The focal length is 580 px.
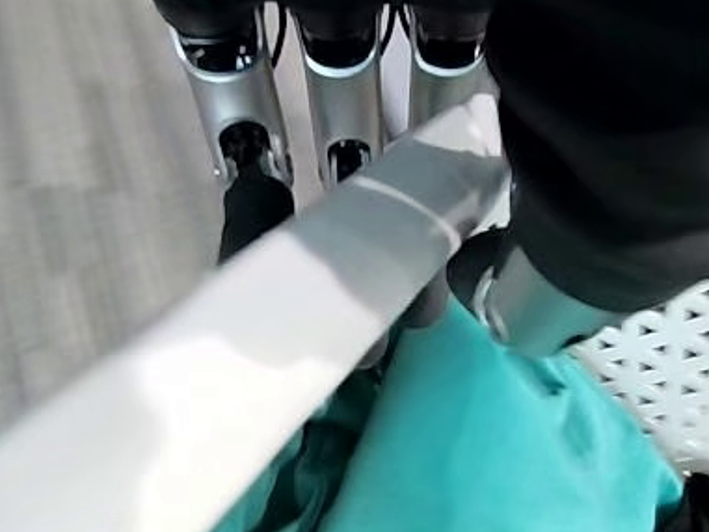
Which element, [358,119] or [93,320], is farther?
[93,320]

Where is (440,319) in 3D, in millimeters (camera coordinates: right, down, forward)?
(22, 14, 148)

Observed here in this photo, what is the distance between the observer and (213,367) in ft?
0.262

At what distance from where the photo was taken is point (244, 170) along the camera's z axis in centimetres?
12.9

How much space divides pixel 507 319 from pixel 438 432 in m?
0.044

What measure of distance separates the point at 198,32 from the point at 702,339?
0.198 meters

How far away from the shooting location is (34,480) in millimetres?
69

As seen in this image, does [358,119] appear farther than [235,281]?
Yes

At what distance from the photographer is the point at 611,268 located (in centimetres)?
7.3

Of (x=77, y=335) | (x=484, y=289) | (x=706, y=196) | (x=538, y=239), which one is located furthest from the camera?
(x=77, y=335)

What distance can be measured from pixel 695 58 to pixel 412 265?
0.060 meters

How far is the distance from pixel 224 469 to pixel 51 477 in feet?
0.063

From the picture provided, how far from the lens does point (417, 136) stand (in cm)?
10.9

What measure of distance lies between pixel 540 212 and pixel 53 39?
0.960 meters

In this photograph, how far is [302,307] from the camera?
3.47 inches

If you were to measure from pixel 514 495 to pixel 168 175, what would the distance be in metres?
0.823

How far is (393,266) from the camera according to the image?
0.098m

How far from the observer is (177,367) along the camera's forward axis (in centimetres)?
7.8

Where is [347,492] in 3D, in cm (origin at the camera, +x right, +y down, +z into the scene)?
(-0.1, 5.2, 13.8)

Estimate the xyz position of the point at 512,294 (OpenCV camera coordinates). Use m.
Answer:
(0.028, 0.005, 0.102)

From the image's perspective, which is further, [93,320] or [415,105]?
[93,320]

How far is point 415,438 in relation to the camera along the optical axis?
0.460 feet

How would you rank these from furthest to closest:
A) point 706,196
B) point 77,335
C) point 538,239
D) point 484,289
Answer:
point 77,335, point 484,289, point 538,239, point 706,196
